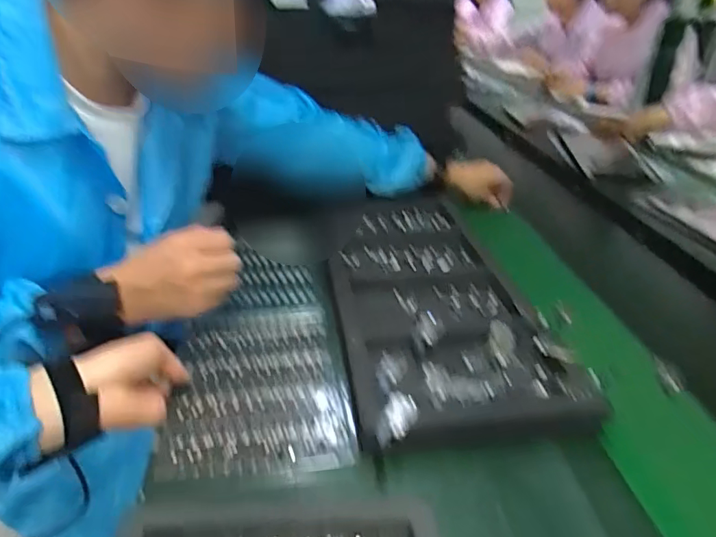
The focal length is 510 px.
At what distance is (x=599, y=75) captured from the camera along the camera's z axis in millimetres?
2003

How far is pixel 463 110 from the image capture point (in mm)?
1639

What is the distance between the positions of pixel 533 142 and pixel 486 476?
4.410 feet

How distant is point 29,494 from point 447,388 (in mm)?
479

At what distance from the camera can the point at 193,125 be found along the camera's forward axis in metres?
0.63

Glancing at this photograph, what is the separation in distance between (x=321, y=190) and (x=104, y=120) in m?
0.37

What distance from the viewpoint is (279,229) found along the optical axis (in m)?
0.82

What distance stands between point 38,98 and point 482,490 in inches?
20.37

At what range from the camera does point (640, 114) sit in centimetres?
139.2

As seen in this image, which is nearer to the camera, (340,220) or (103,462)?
(103,462)

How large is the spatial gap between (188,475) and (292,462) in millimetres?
85

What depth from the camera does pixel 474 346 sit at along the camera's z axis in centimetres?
54.1

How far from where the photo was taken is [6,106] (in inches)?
16.13

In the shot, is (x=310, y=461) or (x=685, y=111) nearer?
(x=310, y=461)

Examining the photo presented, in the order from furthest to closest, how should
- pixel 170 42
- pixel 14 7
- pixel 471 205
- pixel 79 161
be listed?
pixel 471 205
pixel 170 42
pixel 79 161
pixel 14 7

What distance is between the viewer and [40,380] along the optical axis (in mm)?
378

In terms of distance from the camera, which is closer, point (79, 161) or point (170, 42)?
point (79, 161)

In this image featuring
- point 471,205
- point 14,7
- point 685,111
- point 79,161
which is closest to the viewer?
point 14,7

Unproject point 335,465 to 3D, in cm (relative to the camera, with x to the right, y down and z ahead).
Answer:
(-1.9, 16.4, 42.2)

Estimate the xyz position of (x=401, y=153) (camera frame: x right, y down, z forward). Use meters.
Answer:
(0.071, -0.189, 0.836)

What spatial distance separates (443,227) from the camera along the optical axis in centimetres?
83.2

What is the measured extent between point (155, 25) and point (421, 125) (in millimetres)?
633

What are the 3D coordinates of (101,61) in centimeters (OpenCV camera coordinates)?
(-30.4, -24.5, 58.6)
